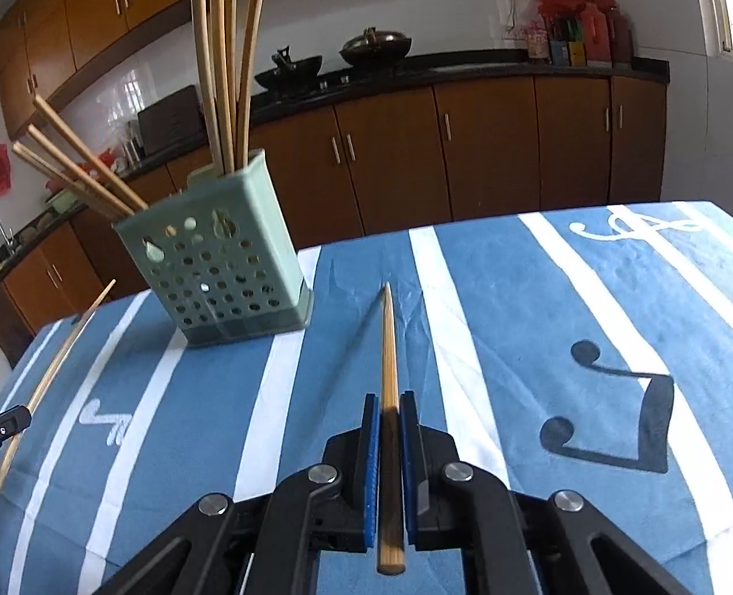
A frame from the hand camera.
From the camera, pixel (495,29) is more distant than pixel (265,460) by 1.19 m.
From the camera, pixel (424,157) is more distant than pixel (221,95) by 1.15 m.
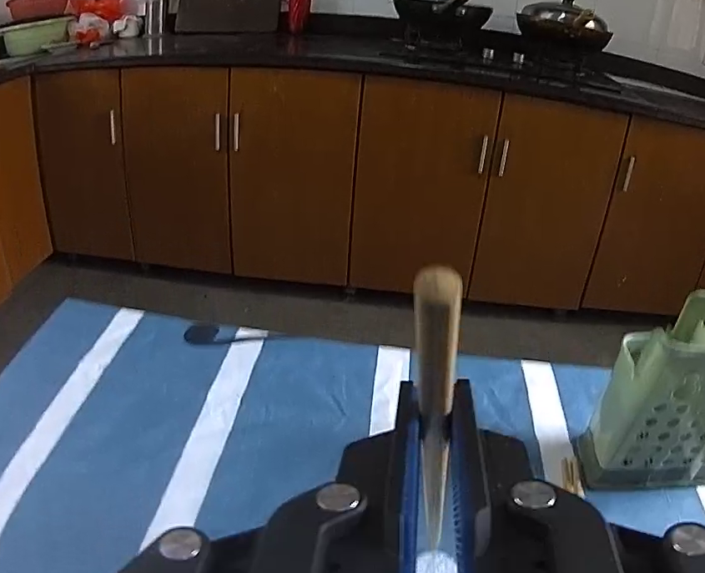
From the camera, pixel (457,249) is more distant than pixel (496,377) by 1.09 m.
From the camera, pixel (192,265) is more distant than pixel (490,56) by 0.29 m.
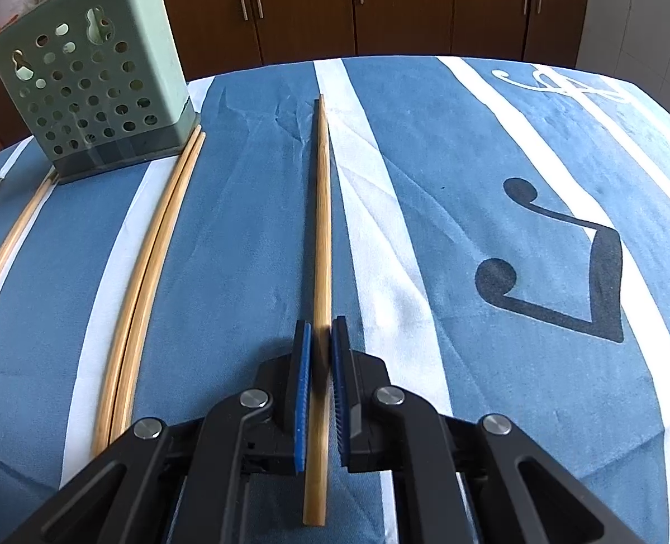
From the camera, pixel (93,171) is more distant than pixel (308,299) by 0.07 m.
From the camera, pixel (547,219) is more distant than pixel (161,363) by 0.03 m.
